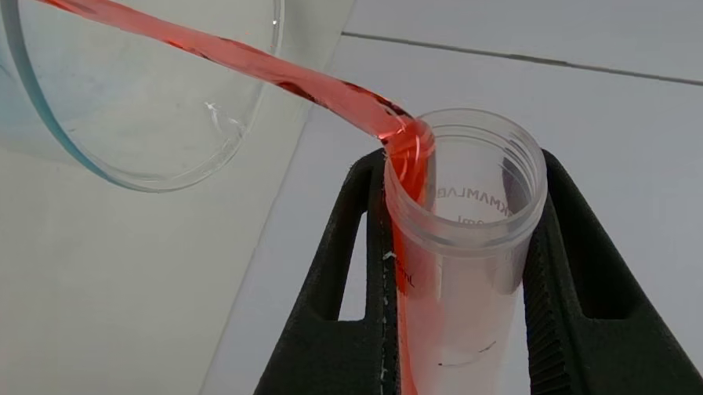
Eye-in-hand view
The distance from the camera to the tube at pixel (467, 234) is 0.129m.
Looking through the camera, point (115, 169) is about 0.245m away.
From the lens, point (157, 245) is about 0.283m away.
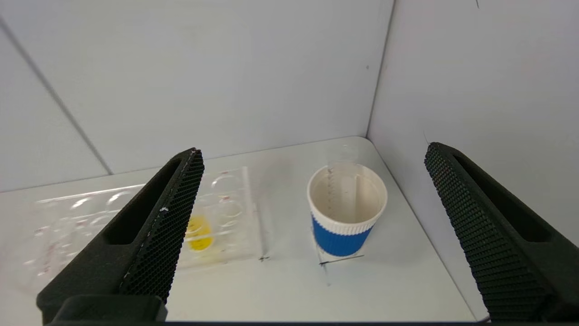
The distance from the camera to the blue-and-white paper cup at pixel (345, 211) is 0.315m.
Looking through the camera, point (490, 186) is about 0.096m away.
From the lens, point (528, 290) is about 0.069m away.
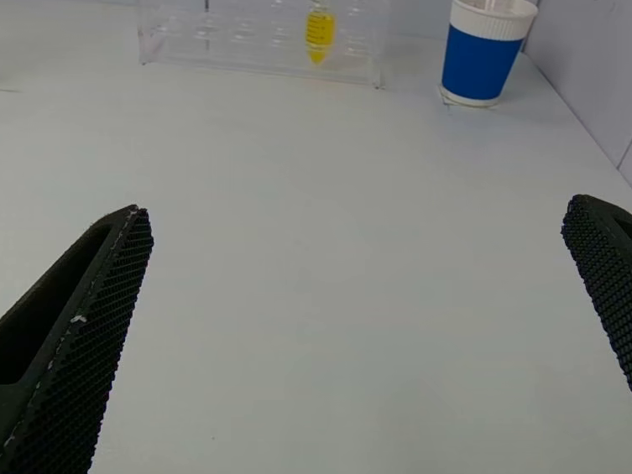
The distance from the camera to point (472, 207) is 0.389m.
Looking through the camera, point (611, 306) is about 0.106m away.
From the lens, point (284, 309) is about 0.292m away.
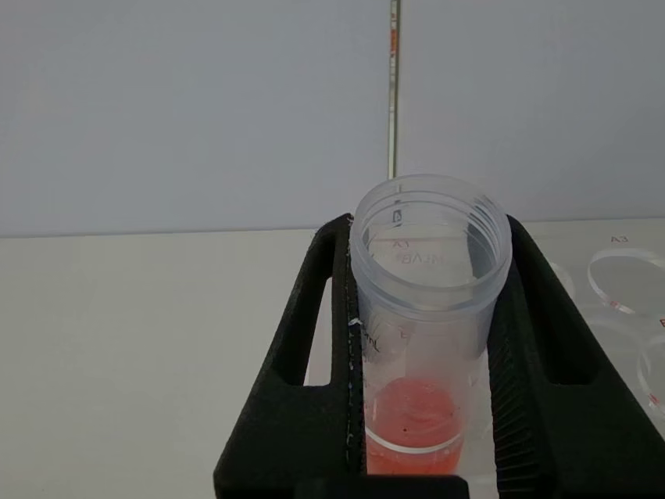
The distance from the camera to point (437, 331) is 0.100m.
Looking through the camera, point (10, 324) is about 0.248m away.
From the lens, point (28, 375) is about 0.224m away.
